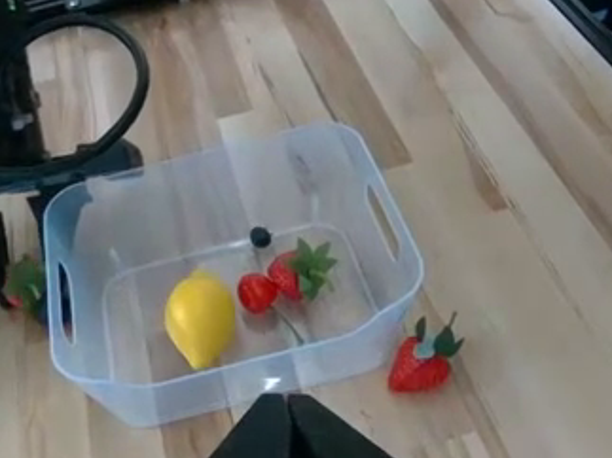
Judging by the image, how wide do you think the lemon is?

around 4.4 cm

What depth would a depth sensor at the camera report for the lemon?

around 35.8 cm

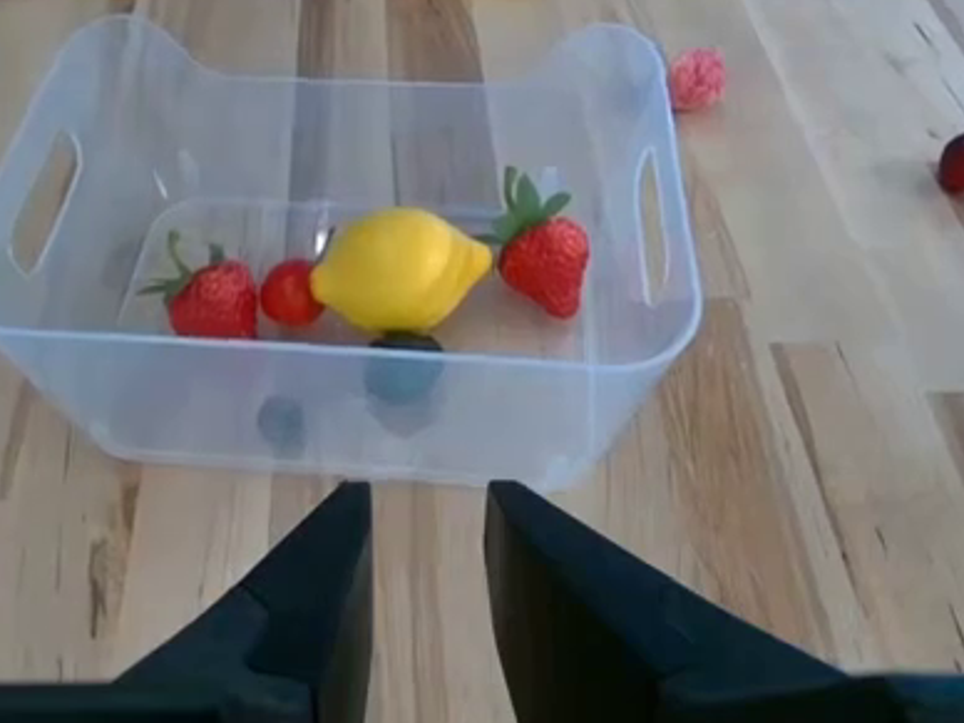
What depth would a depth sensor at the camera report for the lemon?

around 26.9 cm

